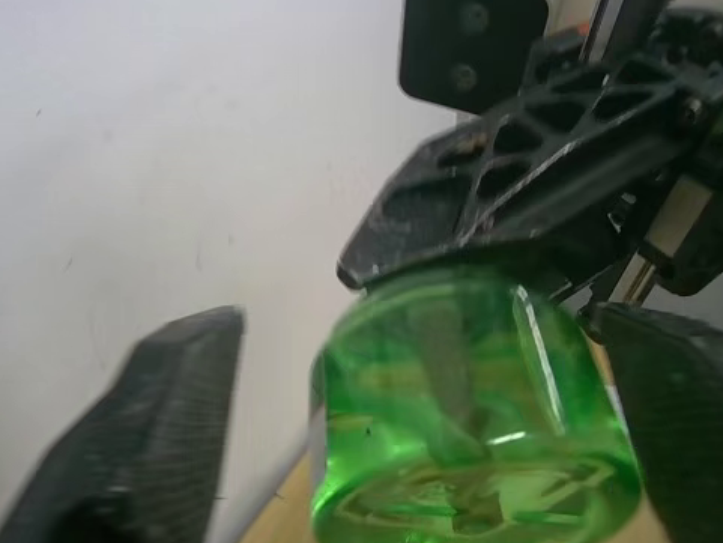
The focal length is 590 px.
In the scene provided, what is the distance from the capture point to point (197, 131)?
31.2 cm

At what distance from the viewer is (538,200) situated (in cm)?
9.7

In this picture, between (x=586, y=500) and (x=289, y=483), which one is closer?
(x=586, y=500)

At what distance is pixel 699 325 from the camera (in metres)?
0.082

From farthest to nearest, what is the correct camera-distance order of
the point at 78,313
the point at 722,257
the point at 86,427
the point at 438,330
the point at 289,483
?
the point at 289,483, the point at 78,313, the point at 722,257, the point at 438,330, the point at 86,427

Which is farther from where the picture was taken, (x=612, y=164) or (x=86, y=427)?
(x=612, y=164)

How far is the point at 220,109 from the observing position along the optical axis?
1.074 feet

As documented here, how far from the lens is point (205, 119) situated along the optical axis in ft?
1.037

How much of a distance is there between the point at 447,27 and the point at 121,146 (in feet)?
0.541

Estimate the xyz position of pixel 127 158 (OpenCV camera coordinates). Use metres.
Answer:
(-0.106, -0.051, 0.269)

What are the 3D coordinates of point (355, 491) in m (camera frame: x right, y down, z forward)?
(-0.001, 0.031, 0.084)

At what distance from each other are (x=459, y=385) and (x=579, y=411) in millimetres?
17

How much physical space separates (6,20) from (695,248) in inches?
9.14

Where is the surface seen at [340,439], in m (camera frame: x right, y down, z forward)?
(-0.003, 0.024, 0.086)

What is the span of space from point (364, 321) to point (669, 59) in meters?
0.090

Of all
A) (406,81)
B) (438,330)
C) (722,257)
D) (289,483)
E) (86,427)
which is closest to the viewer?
(86,427)

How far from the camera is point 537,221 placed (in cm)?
9.5

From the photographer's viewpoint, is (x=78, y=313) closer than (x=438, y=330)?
No

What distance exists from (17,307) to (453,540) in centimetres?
19.6

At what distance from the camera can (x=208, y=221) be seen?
1.067ft

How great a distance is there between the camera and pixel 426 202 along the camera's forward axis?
0.100 meters

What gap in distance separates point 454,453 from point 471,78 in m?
0.125

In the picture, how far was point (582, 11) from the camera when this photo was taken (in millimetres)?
152
